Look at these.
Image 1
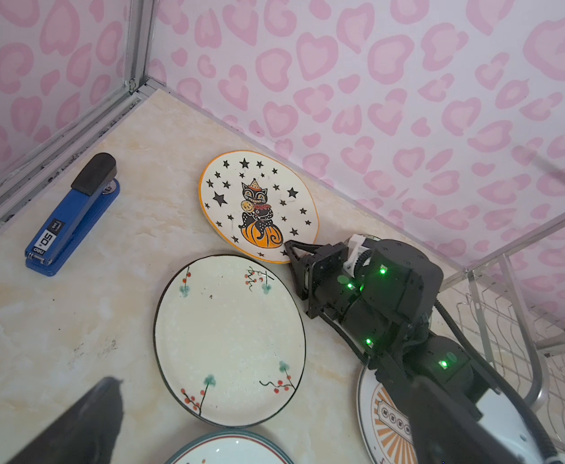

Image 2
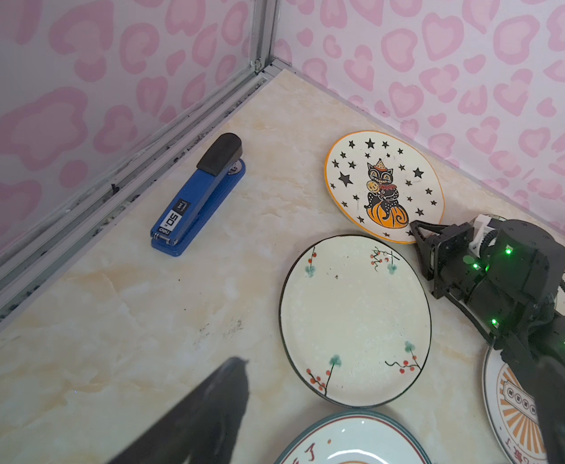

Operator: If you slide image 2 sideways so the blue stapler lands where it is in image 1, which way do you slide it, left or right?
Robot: left
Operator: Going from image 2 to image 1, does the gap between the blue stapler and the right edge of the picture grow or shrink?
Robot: grow
